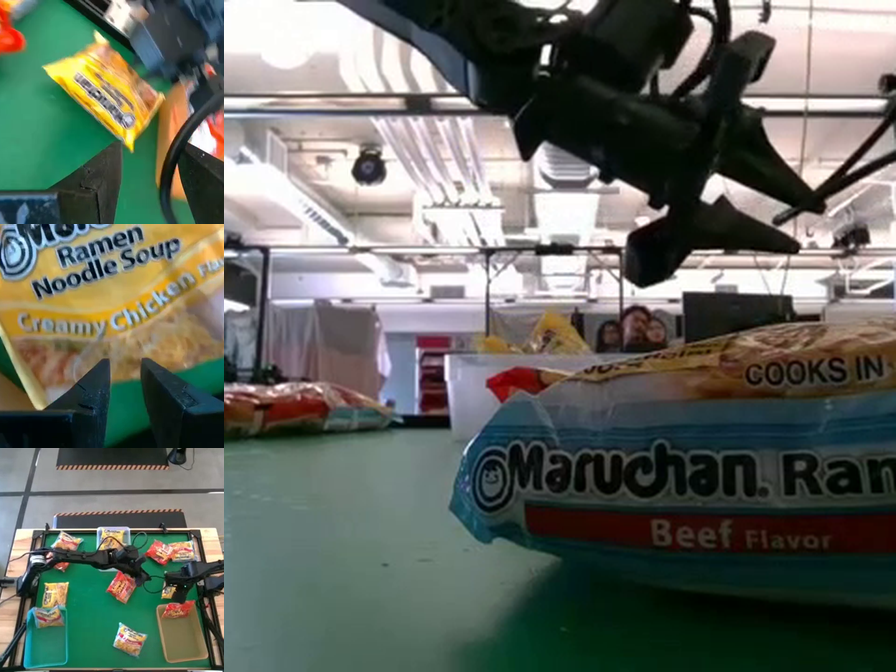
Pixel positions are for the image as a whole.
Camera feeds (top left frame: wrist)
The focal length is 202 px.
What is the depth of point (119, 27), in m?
0.35
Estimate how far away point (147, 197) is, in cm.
26.1
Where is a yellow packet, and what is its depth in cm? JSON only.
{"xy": [111, 96], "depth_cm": 24.7}
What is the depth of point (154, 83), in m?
0.37
